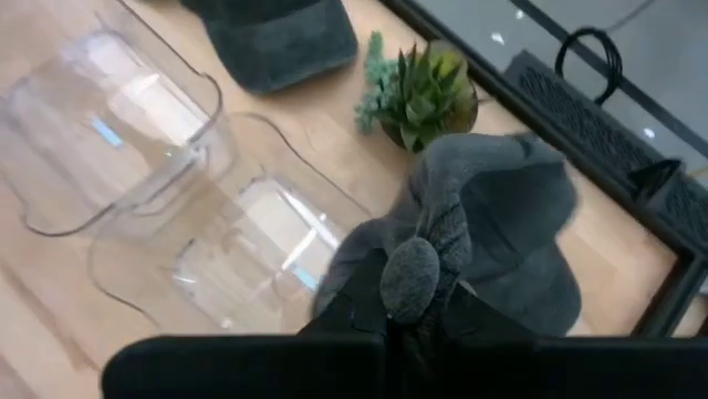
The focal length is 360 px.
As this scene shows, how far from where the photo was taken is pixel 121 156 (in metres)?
0.371

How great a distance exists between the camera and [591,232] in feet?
1.295

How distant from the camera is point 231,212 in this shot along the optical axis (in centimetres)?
36.7

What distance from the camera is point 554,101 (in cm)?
76.0

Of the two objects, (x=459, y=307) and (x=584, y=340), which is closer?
(x=584, y=340)

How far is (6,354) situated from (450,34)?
55.8cm

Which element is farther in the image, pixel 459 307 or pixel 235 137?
pixel 235 137

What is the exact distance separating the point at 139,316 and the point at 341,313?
0.347m

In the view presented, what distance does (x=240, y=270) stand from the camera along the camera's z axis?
353mm

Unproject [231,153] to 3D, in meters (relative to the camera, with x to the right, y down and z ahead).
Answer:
(-0.133, -0.052, 0.383)

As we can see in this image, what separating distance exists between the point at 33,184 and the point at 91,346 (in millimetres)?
173

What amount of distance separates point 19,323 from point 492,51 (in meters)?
1.633

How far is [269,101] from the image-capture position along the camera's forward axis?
40.3 centimetres

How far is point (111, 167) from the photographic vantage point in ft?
1.203

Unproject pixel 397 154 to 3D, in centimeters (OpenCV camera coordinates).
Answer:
(4.8, -5.3, 40.0)

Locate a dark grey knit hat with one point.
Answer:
[487, 221]

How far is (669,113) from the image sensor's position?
1.497 m

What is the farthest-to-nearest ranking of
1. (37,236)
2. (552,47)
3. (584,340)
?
(552,47)
(37,236)
(584,340)
